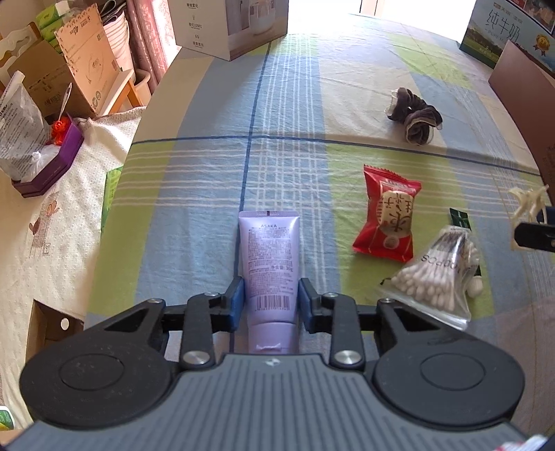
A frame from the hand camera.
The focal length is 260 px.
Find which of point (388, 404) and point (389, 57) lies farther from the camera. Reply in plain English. Of point (388, 404) and point (389, 57), the one sitting further away is point (389, 57).
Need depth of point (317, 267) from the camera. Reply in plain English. The picture puts point (317, 267) at a depth of 17.5cm.
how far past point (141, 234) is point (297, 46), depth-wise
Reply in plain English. Point (297, 46) is more remote from the camera than point (141, 234) by 13.3cm.
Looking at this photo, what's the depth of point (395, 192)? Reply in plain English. From the viewpoint of this photo, point (395, 192) is 17.1cm away.
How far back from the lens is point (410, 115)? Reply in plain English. The estimated depth of point (410, 115) from the camera is 20.6cm.
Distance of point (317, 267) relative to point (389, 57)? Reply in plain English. distance from point (389, 57) to point (317, 267) is roughly 36.1cm
